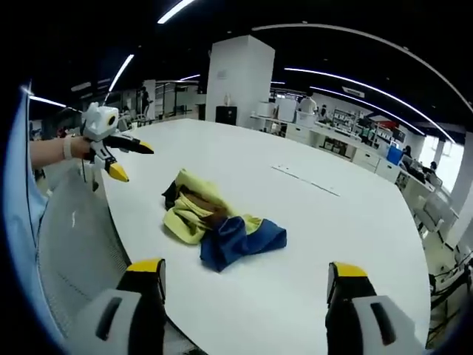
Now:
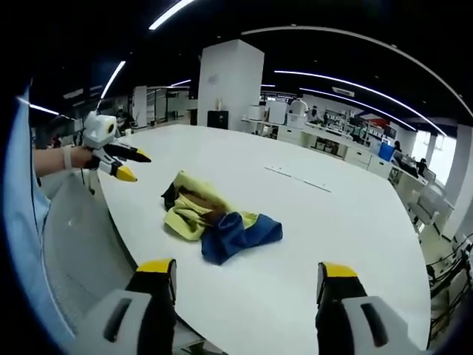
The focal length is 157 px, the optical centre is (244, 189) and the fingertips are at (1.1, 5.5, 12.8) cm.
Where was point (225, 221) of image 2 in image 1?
[227, 226]
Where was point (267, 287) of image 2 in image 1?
[267, 297]
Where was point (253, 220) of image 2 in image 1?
[256, 225]
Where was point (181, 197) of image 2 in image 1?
[182, 197]
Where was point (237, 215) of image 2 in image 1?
[240, 220]
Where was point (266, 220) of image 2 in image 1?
[270, 226]
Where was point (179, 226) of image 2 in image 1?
[178, 228]
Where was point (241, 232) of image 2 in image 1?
[243, 238]
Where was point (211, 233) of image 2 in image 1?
[210, 237]
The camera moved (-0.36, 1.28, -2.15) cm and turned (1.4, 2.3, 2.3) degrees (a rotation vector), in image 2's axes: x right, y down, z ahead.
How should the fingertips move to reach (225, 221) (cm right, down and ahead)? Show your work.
In image 1: (227, 226)
Lens distortion: small
Without the rotation = (227, 226) rotated by (-1.4, -2.3, -2.3) degrees = (222, 231)
Shift in y = 231 - 221 = 10 px
Pixels from centre = 231 - 189 = 42 px
Depth = (focal length * move down - pixels from centre * move ahead) / shift = (157 * 1.28 - 42 * (-2.15)) / 10 = (200.96 - (-90.3)) / 10 = 291.26 / 10 = 29.1 cm
Right of the camera ~ -3.5 cm
Down from the camera ~ 6.2 cm
Offset = (right, down, depth) - fingertips = (-3.5, 6.2, 29.1) - (1.1, 5.5, 12.8) = (-4.6, 0.7, 16.3) cm
Between the fingers? no
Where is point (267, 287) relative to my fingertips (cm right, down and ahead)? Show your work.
In image 1: (267, 297)
Lens distortion: too large to triangulate
Depth ~ 21.8 cm
Right of the camera ~ 3.8 cm
Down from the camera ~ 16.0 cm
Offset = (right, down, depth) - fingertips = (3.8, 16.0, 21.8) - (1.1, 5.5, 12.8) = (2.7, 10.5, 9.0) cm
Between the fingers? no
